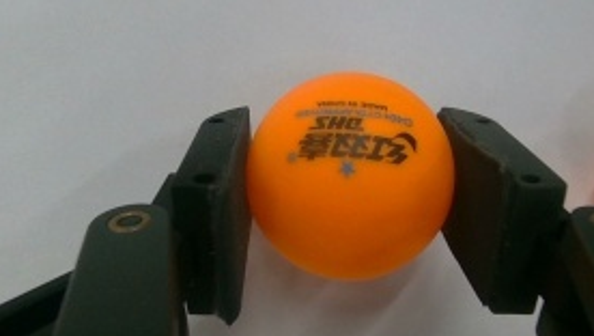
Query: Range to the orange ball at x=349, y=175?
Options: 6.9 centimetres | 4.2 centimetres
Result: 6.9 centimetres
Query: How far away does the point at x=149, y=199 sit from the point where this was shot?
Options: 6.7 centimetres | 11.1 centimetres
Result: 11.1 centimetres
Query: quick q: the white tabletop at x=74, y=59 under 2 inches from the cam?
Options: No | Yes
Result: No
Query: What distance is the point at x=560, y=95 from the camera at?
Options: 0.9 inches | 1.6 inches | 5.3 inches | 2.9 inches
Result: 5.3 inches
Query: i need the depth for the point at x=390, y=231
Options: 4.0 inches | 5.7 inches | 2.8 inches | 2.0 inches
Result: 2.8 inches
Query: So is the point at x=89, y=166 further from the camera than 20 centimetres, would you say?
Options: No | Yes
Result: No
